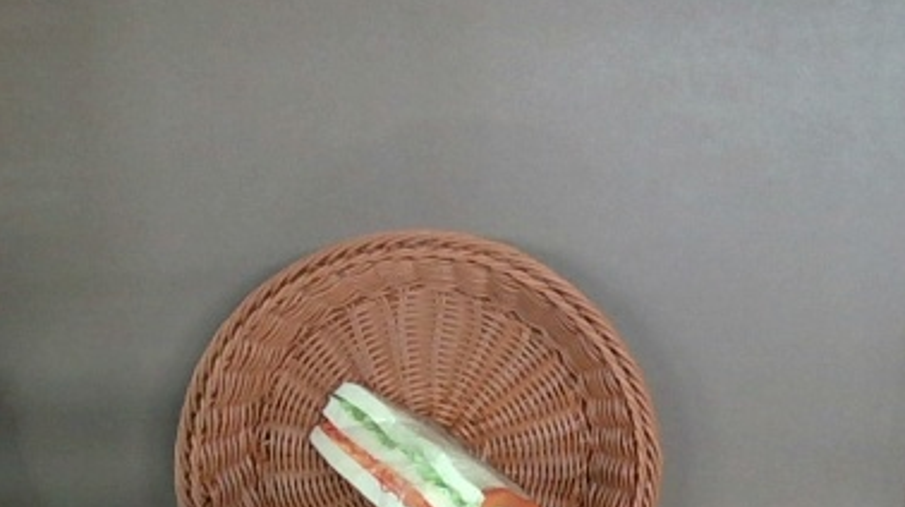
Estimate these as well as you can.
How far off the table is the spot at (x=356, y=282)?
Relative to the table, the height of the spot at (x=356, y=282) is 29 mm.
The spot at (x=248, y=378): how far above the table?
Relative to the table, the height of the spot at (x=248, y=378) is 29 mm.
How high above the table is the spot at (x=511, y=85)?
Measured up from the table, the spot at (x=511, y=85) is at 0 mm.
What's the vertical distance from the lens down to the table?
The camera is 604 mm above the table.
